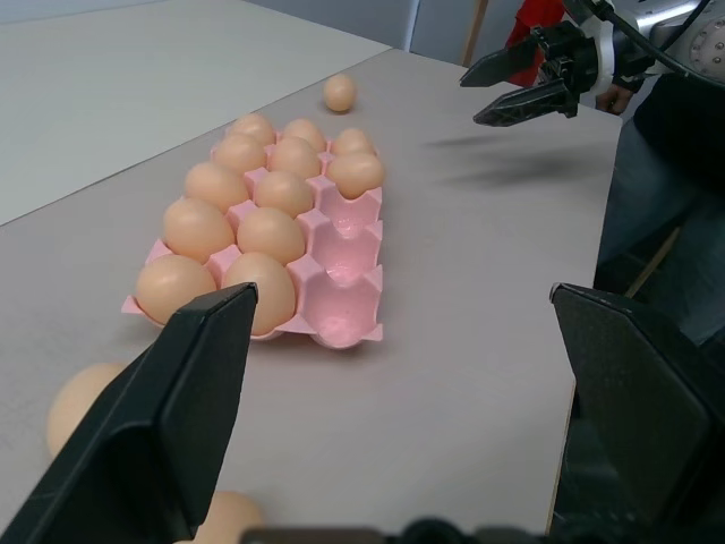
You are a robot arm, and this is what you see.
> how far away is pixel <360, 145> from the camera in this shot
Give it in meters.
0.376 metres
> Tell me the distance from the viewpoint to pixel <300, 240>. Give it in meters.
0.276 metres
> Work out how far pixel <554, 264> is from the camera's viewpoint. Give it in meters.
0.350 metres
> Give me the direct distance from pixel <335, 313> to pixel <161, 339>. Give it in meters.
0.198 metres
> How far apart, point to point, are pixel <554, 264> and pixel <360, 145>? Give it in meters.
0.185 metres
> I'd like the distance from the camera to pixel <335, 313>. Give it in meters.
0.268 metres
